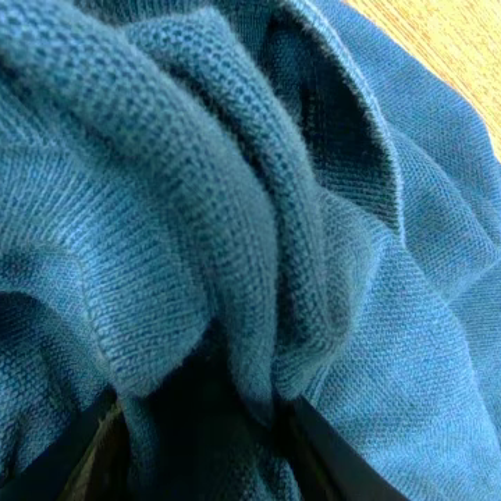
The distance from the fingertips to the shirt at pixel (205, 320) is 2.3 cm.
